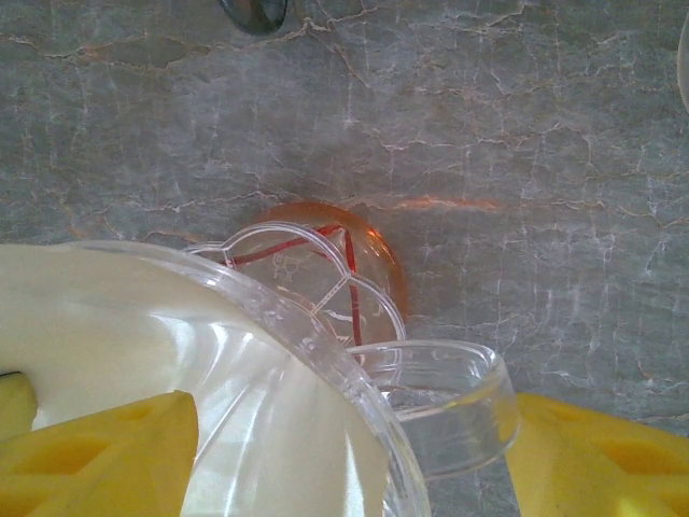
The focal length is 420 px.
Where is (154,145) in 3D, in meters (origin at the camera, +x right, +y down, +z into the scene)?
(-0.109, -0.061, 0.235)

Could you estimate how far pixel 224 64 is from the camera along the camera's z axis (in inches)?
8.78

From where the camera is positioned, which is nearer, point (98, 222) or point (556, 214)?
point (556, 214)

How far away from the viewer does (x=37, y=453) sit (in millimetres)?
67

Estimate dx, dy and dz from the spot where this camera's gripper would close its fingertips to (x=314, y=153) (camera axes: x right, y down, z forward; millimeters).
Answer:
(-18, -89, 131)

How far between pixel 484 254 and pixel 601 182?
0.218 ft

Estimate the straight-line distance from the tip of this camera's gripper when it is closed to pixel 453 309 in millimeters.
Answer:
146

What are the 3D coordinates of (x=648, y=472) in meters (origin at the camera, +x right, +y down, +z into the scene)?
(0.049, 0.035, 0.068)

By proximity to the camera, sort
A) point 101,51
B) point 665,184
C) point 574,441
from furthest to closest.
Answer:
point 101,51 > point 665,184 > point 574,441

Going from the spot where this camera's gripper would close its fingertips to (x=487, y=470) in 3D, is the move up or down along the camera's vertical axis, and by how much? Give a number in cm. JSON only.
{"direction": "down", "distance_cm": 8.9}

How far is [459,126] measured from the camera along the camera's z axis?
21.3 centimetres

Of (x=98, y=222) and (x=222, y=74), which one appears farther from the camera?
(x=98, y=222)

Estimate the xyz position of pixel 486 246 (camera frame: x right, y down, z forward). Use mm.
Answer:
(72, -5, 220)

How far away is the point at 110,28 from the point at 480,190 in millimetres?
218

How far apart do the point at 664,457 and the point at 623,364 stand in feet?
0.602

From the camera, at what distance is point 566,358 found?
22.4 cm

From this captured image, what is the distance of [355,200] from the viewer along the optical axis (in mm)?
226

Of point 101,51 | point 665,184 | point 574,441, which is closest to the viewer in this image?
point 574,441

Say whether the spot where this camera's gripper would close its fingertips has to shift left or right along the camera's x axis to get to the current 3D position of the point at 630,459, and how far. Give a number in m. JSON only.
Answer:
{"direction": "right", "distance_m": 0.047}

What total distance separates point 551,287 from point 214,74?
21.1cm

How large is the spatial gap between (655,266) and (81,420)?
0.807 ft

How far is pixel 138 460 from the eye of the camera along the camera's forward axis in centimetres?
6.9

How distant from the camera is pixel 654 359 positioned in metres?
0.218

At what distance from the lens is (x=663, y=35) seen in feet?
0.639

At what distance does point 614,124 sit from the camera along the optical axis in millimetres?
203

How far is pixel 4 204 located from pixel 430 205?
25.4cm

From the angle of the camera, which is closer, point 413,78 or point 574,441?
point 574,441
